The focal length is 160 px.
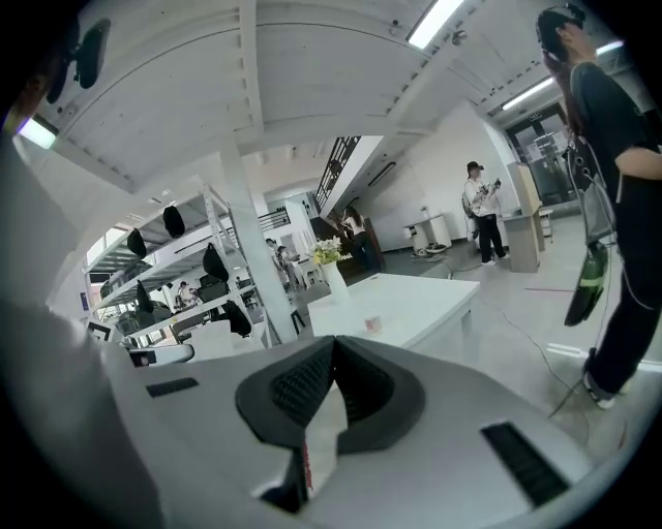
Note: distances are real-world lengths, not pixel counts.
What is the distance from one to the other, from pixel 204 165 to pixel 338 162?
154.76 inches

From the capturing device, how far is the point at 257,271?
1.413 m

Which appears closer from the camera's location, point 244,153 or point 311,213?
point 244,153

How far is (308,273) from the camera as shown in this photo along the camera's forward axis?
3.891 m

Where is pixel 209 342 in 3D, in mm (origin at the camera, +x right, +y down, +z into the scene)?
(-848, 534, 802)

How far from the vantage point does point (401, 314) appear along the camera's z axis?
1.650ft

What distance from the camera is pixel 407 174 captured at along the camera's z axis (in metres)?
3.452

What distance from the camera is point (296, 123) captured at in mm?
1616

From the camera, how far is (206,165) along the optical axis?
1444mm

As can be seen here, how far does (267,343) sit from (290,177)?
6224 mm

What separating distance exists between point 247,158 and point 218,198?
5126 mm

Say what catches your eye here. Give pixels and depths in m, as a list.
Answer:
- swab container (372, 323): 0.430 m

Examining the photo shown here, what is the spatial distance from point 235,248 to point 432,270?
270.2 centimetres

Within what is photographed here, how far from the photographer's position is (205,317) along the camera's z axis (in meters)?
1.966

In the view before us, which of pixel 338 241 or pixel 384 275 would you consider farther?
pixel 384 275

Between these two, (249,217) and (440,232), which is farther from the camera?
(440,232)

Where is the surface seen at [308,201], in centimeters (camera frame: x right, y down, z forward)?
(-123.7, -266.5, 655.3)

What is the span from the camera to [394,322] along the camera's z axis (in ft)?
1.554
